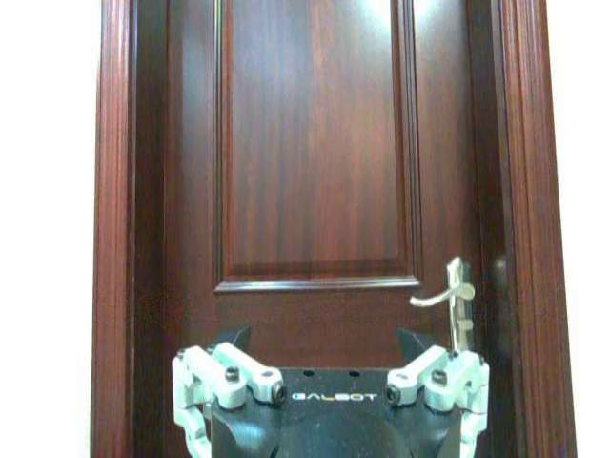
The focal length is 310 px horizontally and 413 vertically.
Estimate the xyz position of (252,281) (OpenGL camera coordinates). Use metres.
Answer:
(-0.128, -0.083, -0.685)

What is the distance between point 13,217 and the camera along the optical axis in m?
0.67

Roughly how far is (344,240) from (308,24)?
38.0 cm

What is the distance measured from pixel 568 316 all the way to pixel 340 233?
0.41m

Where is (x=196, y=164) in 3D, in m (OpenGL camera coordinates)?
(-0.261, 0.116, -0.714)

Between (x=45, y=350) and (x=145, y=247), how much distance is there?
25.1 centimetres

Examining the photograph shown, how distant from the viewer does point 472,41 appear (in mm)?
641

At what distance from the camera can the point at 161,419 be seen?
0.68 m

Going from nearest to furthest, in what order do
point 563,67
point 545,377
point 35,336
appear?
point 545,377
point 563,67
point 35,336

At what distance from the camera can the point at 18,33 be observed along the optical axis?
69.7 cm

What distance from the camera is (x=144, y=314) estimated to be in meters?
0.64

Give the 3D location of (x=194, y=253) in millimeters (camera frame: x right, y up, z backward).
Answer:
(-261, -37, -703)

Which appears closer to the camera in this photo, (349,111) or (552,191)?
(552,191)

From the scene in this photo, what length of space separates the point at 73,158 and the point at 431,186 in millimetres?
758

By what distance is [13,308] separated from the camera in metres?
0.65

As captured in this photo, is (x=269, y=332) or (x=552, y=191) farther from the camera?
(x=269, y=332)

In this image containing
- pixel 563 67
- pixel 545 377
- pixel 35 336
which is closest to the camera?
pixel 545 377

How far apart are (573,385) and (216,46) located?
0.86m

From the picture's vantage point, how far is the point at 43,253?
2.136 ft

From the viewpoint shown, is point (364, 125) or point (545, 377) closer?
point (545, 377)

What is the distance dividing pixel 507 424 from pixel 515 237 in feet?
0.80

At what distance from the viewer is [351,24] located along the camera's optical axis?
696mm

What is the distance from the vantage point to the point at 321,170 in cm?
68.2
